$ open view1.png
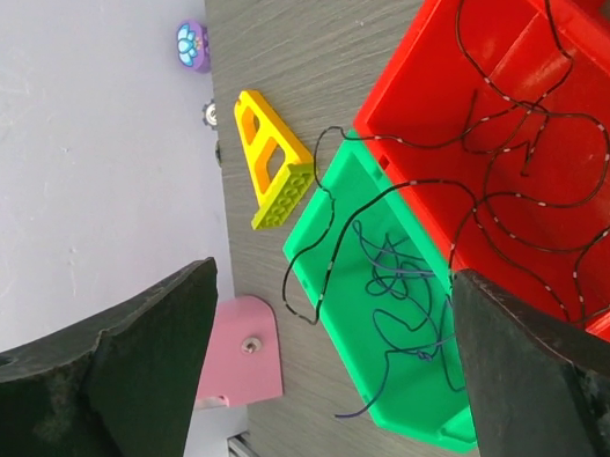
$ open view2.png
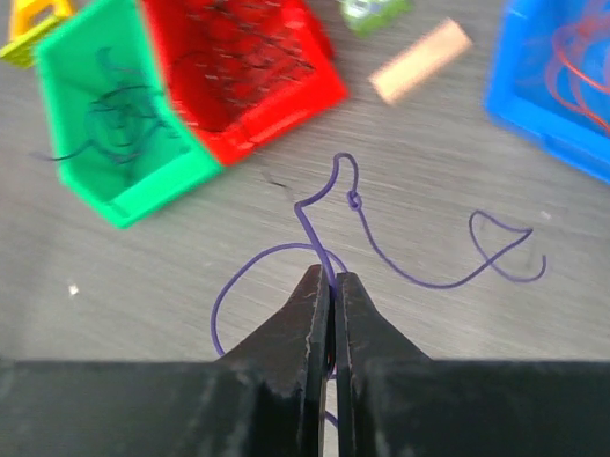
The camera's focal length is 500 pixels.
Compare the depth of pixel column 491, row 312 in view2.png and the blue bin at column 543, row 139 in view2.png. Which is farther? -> Pixel column 491, row 312 in view2.png
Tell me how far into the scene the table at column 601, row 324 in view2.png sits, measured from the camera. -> 30.5 centimetres
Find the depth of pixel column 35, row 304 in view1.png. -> 59.4 centimetres
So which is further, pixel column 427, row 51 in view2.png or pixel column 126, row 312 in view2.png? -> Pixel column 126, row 312 in view2.png
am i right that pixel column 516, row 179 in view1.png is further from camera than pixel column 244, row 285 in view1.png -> No
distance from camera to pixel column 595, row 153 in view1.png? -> 24.8 centimetres
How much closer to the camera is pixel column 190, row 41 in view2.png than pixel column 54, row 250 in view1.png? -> 14.3 centimetres
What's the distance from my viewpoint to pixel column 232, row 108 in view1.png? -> 58.3 centimetres
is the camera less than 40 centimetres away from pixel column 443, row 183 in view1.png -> Yes
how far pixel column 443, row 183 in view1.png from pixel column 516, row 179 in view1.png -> 5.2 centimetres
